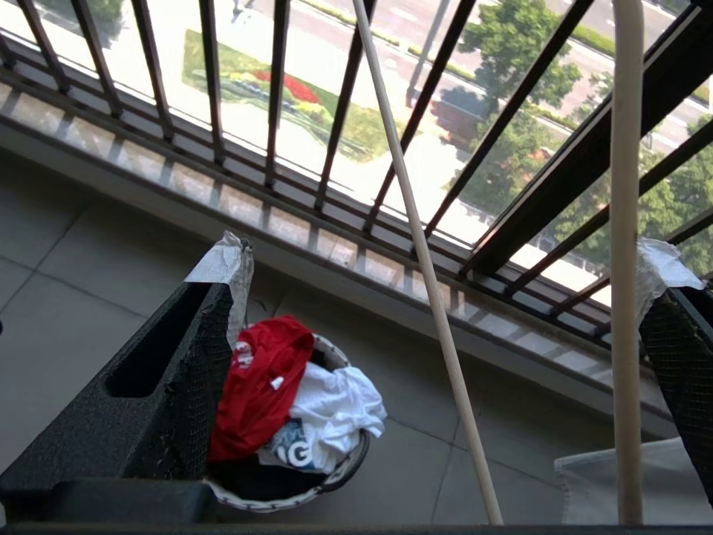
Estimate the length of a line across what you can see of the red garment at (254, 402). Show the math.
Actual size ≈ 27.3 cm
Opposite edges: (235, 459), (285, 317)
Size in the image = √((285 - 235)² + (459 - 317)²) = 151 px
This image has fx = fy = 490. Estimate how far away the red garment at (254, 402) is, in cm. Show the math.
Distance from the camera = focal length × actual size / size in the image = 490 × 27.3 / 151 = 88.6 cm
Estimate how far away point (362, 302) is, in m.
1.283
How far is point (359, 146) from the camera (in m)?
0.964
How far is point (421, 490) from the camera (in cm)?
124.5
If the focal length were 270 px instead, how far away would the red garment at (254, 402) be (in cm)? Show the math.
Distance from the camera = focal length × actual size / size in the image = 270 × 27.3 / 151 = 48.8 cm
